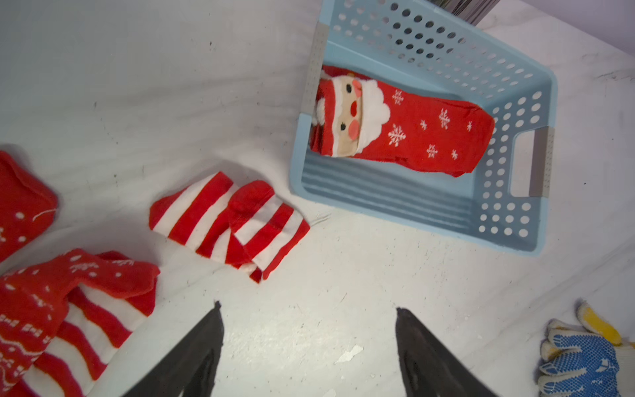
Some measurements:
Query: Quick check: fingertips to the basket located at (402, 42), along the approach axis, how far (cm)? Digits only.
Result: 25.3
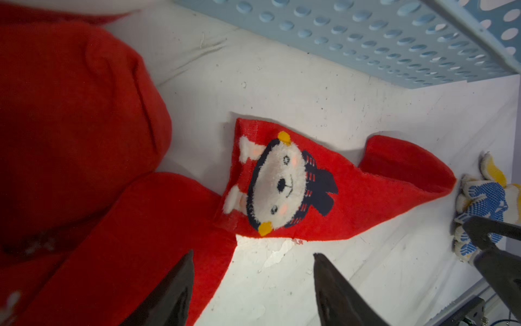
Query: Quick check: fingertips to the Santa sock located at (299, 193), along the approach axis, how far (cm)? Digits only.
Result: 5.4
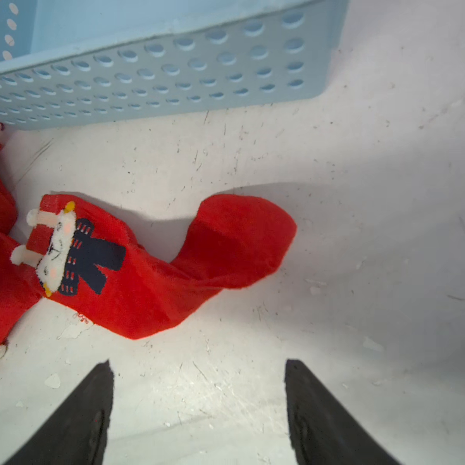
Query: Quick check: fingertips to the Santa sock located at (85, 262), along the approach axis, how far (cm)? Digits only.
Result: 10.8
